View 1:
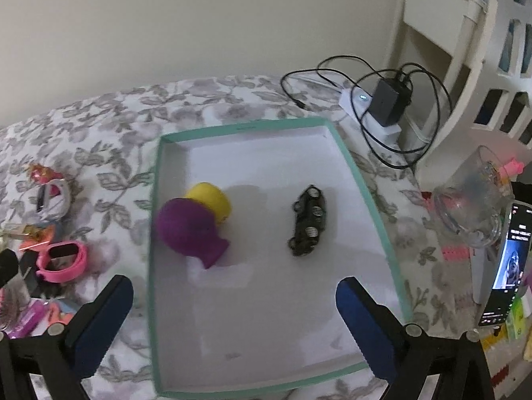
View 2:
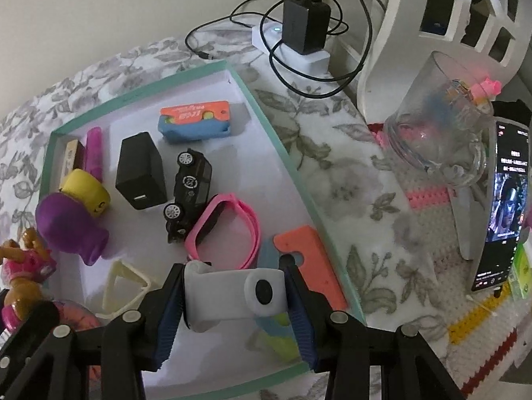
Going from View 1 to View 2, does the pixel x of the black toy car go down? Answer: Yes.
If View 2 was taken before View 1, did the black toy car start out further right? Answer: No.
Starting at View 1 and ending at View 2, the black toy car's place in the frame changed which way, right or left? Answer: Left.
